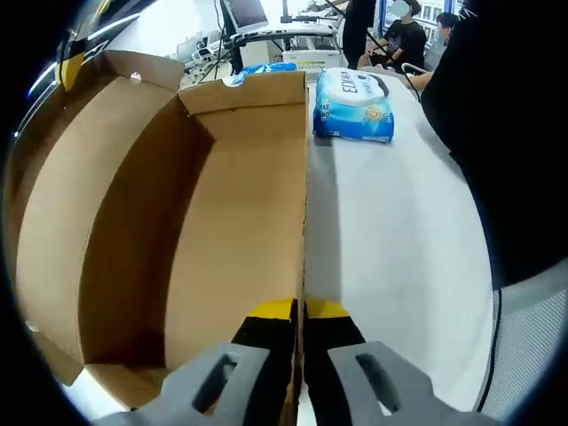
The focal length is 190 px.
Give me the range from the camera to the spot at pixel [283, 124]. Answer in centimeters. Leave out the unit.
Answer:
19.5
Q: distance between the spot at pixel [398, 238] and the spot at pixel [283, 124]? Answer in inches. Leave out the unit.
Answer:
6.7
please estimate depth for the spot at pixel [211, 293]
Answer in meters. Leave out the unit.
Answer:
0.138
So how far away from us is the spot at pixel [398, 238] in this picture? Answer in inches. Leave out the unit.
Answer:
6.1
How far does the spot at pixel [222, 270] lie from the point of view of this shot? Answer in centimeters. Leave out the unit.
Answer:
14.7
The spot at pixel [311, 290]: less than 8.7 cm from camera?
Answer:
No
